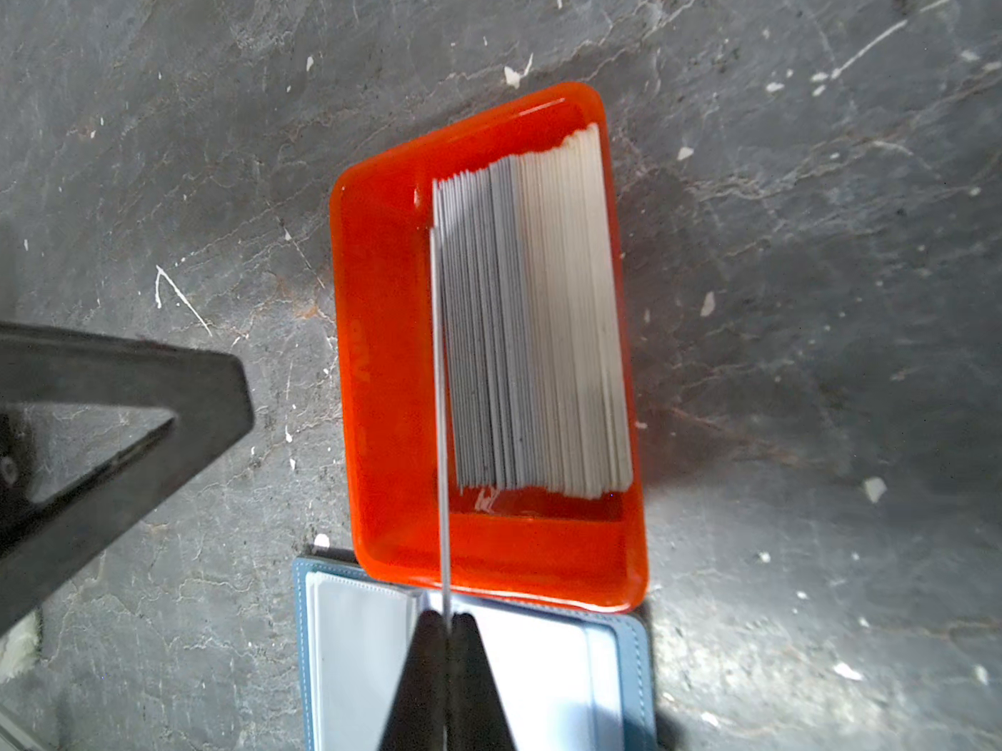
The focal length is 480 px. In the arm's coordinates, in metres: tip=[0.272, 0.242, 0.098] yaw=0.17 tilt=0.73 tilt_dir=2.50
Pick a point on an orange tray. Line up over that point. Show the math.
Orange tray: pixel (378, 376)
Where the gripper would land: (571, 521)
Error right in the picture ≈ -0.063 m
Error up in the picture ≈ 0.048 m
Picture right, in the arm's axes = (cos(yaw), sin(yaw)) = (cos(0.17), sin(0.17)) = (0.986, 0.169)
Picture up, in the arm's axes = (-sin(yaw), cos(yaw)) = (-0.169, 0.986)
Move = error right × picture right + error up × picture up = -0.063 × (0.986, 0.169) + 0.048 × (-0.169, 0.986) = (-0.070, 0.037) m
Target = tip + move = (0.272, 0.242) + (-0.070, 0.037) = (0.202, 0.279) m
Length of the move = √((-0.070)² + 0.037²) = 0.079 m
Lined up already (within 0.02 m)? 0.079 ≥ 0.02, so no
